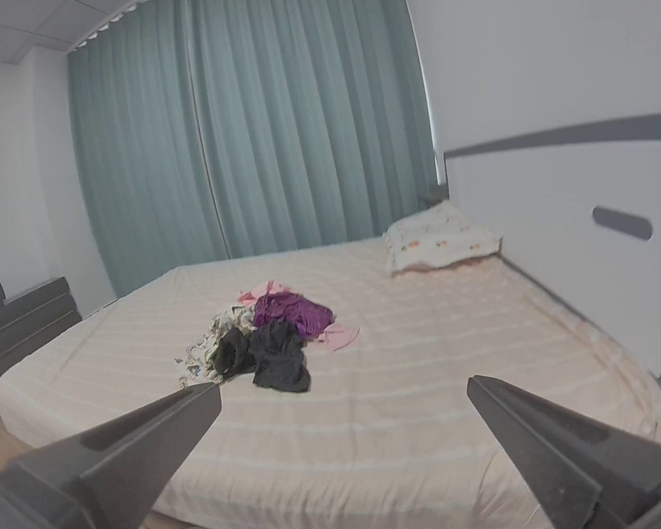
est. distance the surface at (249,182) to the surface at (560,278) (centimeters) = 196
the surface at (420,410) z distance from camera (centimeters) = 43
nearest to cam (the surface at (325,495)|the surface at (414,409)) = surface at (325,495)
